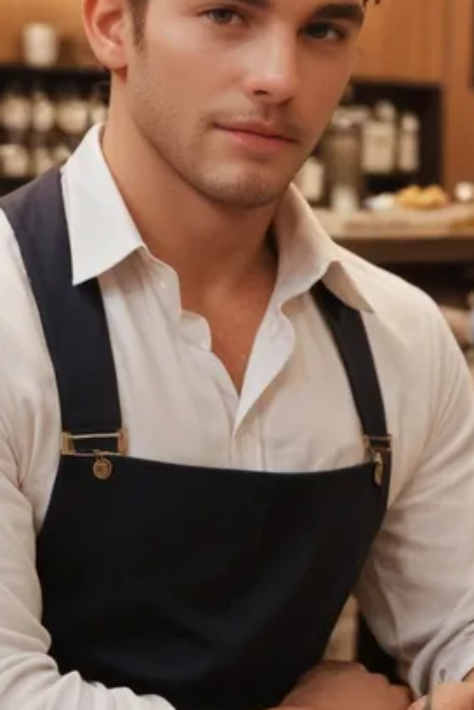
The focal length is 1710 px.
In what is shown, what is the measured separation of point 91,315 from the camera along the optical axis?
160 centimetres

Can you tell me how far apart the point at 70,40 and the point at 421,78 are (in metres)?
2.38

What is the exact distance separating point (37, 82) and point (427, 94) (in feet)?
7.90

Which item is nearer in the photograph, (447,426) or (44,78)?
(447,426)

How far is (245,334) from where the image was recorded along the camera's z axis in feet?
5.70

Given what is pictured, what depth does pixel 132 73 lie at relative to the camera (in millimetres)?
1684

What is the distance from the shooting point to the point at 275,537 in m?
1.63

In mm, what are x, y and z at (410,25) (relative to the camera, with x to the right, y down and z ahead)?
(950, -1804, 9327)

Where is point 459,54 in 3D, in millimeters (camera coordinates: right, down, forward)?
(1242, -1679, 9537)

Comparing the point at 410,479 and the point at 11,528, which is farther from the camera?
the point at 410,479

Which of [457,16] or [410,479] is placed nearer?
[410,479]

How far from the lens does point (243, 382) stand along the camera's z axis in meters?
1.68

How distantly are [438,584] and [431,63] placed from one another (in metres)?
7.90

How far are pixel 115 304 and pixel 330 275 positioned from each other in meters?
0.26

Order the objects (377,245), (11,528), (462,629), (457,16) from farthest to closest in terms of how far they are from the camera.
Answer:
(457,16)
(377,245)
(462,629)
(11,528)

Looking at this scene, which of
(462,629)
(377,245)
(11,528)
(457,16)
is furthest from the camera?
(457,16)

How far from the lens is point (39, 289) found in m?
1.59

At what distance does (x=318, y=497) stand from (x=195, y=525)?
5.6 inches

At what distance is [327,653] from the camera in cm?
191

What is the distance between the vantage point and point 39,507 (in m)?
1.53

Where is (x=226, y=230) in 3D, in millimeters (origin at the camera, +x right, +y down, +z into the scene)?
(-11, -127, 1734)

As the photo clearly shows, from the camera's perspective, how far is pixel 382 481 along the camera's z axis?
68.0 inches

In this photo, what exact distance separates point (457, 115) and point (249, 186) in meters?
8.02
